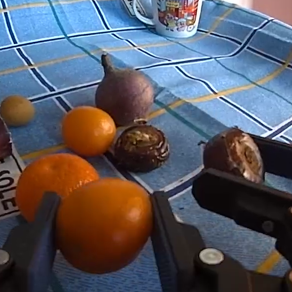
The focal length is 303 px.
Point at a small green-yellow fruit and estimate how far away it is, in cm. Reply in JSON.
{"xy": [17, 109], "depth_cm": 23.9}
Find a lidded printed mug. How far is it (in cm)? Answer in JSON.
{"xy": [174, 5], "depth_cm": 44.2}
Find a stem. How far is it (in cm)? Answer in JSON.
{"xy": [107, 64], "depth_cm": 24.1}
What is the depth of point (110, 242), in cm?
9.4
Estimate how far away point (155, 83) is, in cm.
31.3
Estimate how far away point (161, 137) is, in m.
0.210
